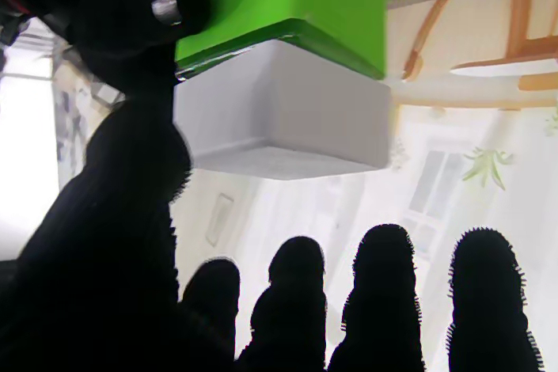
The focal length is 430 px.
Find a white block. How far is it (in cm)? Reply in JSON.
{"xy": [283, 115], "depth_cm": 11.9}
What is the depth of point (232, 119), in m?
0.127
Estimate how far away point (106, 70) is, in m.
0.208
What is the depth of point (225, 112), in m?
0.130
